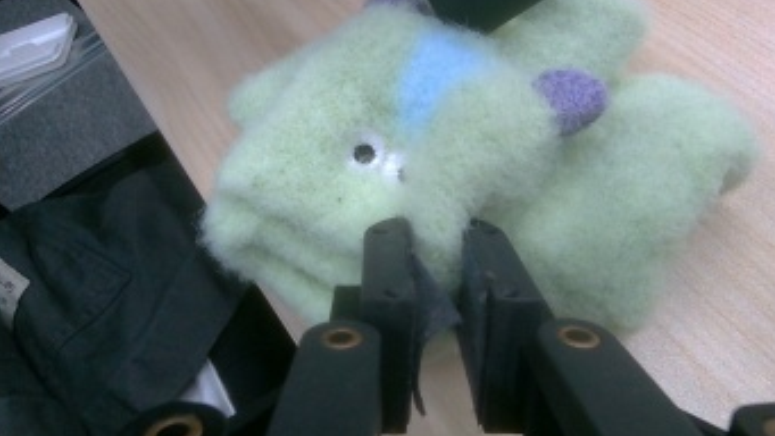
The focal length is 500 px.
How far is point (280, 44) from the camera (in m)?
0.17
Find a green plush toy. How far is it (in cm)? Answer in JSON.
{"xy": [426, 121], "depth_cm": 10.4}
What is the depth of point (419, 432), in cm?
11.3
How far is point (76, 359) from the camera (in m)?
0.23
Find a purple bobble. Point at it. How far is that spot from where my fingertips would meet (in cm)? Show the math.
Where the fingertips would meet: pixel (422, 253), depth: about 11.2 cm
Purple bobble: pixel (573, 91), depth: about 9.8 cm
Ahead = object depth - fingertip depth = 9.8 - 11.2 = -1.4 cm
Right of the fingertips: about 2.9 cm
Down from the fingertips: about -3.3 cm
Distance = sqrt(ahead^2 + right^2 + down^2) = sqrt((-1.4)^2 + 2.9^2 + (-3.3)^2) = 4.6 cm
